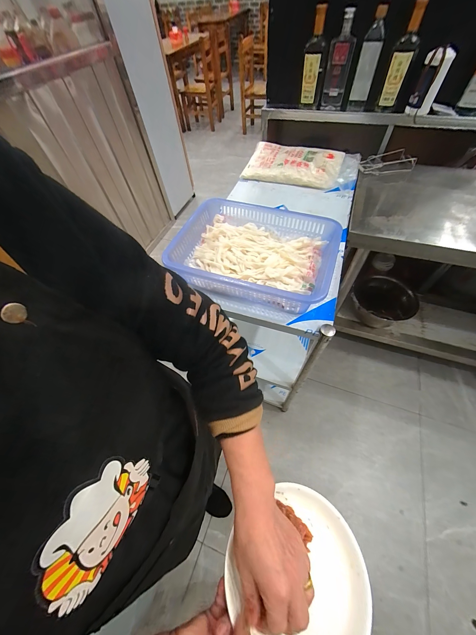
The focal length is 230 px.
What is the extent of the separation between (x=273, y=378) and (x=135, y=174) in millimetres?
1680

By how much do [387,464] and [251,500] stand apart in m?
1.088

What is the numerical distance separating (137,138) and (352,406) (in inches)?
82.10

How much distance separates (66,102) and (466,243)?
2.016 m

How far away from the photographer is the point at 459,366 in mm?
1211

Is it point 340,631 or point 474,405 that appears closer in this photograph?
point 340,631

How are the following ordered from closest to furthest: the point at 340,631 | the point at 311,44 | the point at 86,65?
the point at 340,631 < the point at 311,44 < the point at 86,65

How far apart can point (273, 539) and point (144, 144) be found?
2.063 m

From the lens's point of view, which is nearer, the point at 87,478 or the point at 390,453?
the point at 87,478

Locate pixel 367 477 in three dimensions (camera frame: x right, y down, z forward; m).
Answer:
(0.565, 0.696, 1.010)

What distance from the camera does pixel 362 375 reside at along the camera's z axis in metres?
1.241

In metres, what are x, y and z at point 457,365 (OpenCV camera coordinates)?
(1.148, 0.251, 1.216)

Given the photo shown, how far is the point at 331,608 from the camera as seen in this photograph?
0.285 m

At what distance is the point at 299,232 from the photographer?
656 millimetres

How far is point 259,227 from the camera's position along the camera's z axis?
0.672 metres

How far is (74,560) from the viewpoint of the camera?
148mm

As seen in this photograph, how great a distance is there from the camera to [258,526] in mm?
268

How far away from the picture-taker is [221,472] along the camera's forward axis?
103.3cm

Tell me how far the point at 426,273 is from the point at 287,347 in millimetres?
944

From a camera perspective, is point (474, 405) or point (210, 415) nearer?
point (210, 415)

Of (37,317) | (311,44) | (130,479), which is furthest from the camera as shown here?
(311,44)

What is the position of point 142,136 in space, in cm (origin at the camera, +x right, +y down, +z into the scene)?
(-64.2, -122.1, 156.7)

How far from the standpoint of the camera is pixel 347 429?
111.2cm
